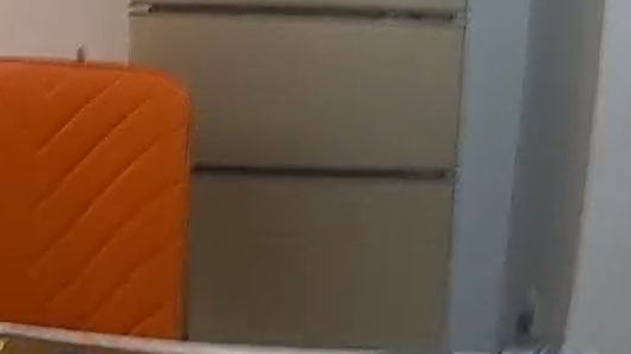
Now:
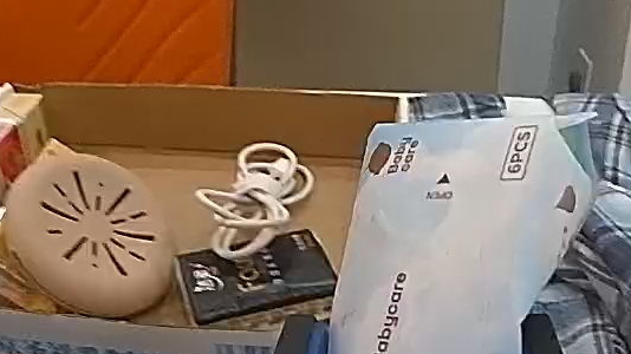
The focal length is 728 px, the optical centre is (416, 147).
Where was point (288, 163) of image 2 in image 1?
out of view
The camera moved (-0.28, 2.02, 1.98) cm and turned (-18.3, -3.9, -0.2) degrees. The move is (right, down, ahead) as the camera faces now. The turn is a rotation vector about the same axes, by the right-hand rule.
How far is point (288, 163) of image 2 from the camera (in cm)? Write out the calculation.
In image 1: out of view, so can't triangulate
Depth by eye ≈ 38.0 cm
